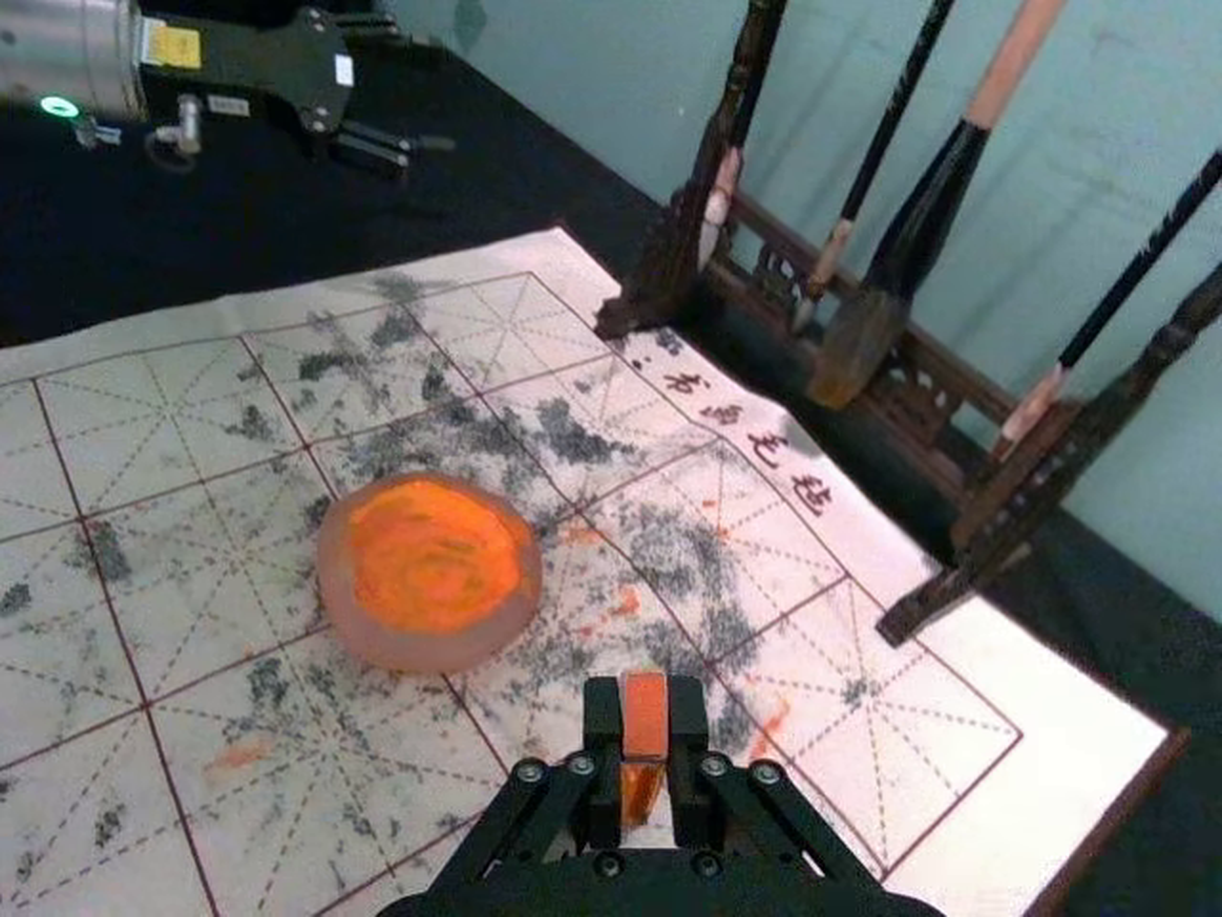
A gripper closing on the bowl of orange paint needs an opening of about 92 mm.
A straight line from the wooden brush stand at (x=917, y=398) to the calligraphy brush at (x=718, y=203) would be 153 mm long.
